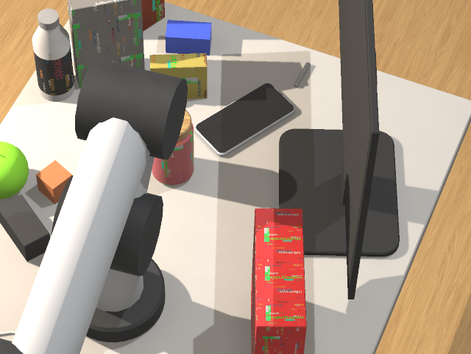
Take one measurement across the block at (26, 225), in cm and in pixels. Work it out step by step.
True span ≈ 4.7 cm
Edges: (10, 236), (38, 218)
Span in the image = √((38 - 10)² + (236 - 218)²) = 33 px
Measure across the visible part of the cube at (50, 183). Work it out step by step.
True span ≈ 4.8 cm
Edges: (42, 193), (64, 168)
Span in the image = √((64 - 42)² + (193 - 168)²) = 33 px
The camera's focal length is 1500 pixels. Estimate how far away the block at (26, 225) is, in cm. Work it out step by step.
Distance from the camera = focal length × true span / span in the image = 1500 × 4.7 / 33 = 213.6 cm
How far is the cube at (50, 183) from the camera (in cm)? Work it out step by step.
Distance from the camera = focal length × true span / span in the image = 1500 × 4.8 / 33 = 218.2 cm
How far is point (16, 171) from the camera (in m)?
2.104
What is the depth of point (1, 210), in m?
2.090
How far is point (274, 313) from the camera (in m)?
1.797
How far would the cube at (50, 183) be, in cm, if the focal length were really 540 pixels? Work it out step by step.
Distance from the camera = focal length × true span / span in the image = 540 × 4.8 / 33 = 78.5 cm
